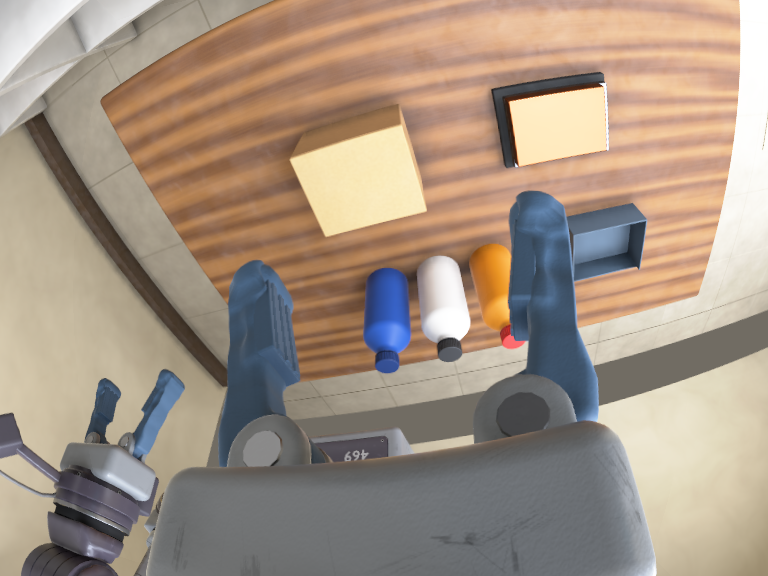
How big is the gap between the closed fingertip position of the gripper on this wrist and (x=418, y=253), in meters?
0.595

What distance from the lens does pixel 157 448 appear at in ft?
5.439

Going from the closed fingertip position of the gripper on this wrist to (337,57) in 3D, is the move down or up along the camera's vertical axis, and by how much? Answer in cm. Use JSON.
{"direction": "up", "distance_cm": 30.8}

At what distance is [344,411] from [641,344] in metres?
2.065

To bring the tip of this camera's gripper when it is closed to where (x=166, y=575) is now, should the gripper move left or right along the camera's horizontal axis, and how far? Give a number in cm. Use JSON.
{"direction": "left", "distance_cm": 3.4}

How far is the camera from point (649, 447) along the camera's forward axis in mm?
2294

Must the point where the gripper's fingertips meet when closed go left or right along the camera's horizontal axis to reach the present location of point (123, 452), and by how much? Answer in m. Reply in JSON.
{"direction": "left", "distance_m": 0.184}

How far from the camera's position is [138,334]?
174.3 cm

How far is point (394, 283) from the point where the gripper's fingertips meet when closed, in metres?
0.577

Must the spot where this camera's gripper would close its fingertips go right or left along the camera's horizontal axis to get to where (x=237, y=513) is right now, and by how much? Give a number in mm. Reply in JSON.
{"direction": "left", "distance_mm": 23}

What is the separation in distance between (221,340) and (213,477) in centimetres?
230.2

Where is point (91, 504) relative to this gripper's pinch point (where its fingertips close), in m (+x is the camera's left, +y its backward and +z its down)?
(0.196, -0.061, 0.155)

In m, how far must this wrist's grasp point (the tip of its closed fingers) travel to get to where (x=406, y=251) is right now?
0.590

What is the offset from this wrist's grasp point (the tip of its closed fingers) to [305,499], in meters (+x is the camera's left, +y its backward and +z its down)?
(0.013, 0.076, 0.039)

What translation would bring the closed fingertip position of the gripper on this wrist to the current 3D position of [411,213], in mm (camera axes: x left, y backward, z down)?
(-35, -414, -91)

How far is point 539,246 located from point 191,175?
650 mm

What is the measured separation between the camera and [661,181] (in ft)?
1.932

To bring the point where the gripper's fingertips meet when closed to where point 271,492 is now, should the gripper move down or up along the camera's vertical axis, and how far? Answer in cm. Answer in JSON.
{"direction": "down", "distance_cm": 4.0}

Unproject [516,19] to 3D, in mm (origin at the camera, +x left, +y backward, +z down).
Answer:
(-182, -436, -369)

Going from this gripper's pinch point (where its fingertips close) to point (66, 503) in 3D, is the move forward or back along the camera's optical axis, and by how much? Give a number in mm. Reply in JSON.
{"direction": "forward", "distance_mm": 53}
